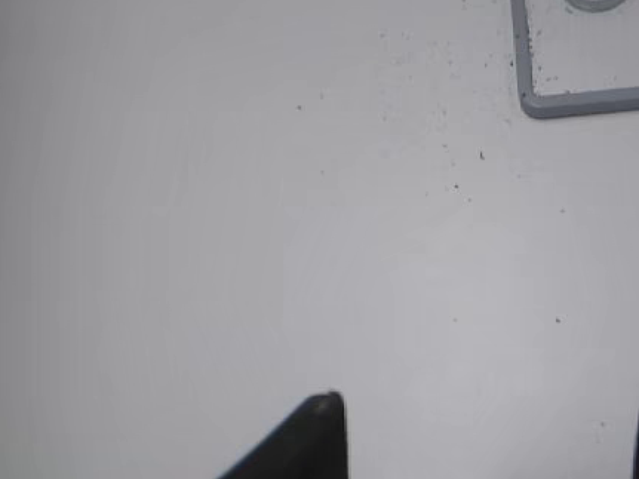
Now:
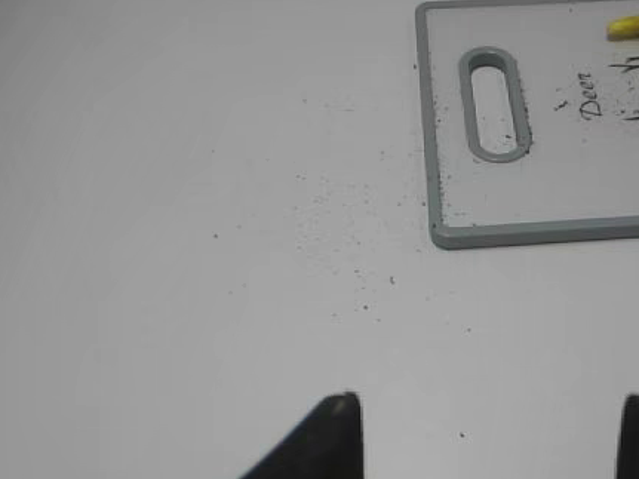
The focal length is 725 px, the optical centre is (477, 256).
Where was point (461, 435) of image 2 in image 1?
[557, 320]
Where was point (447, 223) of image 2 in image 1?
[537, 90]
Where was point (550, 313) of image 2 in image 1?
out of view
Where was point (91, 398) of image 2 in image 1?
[204, 281]
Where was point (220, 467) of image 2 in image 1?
[330, 350]
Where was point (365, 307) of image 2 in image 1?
[455, 187]
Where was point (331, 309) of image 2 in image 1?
[421, 189]
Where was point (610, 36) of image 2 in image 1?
out of view
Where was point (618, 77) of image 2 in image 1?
out of view
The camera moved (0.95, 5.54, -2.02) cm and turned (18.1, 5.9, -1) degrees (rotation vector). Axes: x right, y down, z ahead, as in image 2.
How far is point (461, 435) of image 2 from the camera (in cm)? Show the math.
Match in image 1: (557, 320)
Lens distortion: small
Corrected for the turn = (557, 320) rotated by (-18.1, -5.9, 1) degrees = (482, 566)
Disparity in y = 566 - 435 = 131 px
Pixels from centre = 566 - 256 = 310 px
Depth = (focal length * move down - pixels from centre * move ahead) / disparity = (725 * 5.54 - 310 * (-2.02)) / 131 = (4016.5 - (-626.2)) / 131 = 4642.7 / 131 = 35.4 cm
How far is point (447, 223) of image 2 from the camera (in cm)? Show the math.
Match in image 1: (537, 90)
Lens distortion: small
Corrected for the turn = (537, 90) rotated by (-18.1, -5.9, 1) degrees = (462, 323)
Disparity in y = 323 - 223 = 100 px
Pixels from centre = 323 - 256 = 67 px
Depth = (focal length * move down - pixels from centre * move ahead) / disparity = (725 * 5.54 - 67 * (-2.02)) / 100 = (4016.5 - (-135.34)) / 100 = 4151.84 / 100 = 41.5 cm
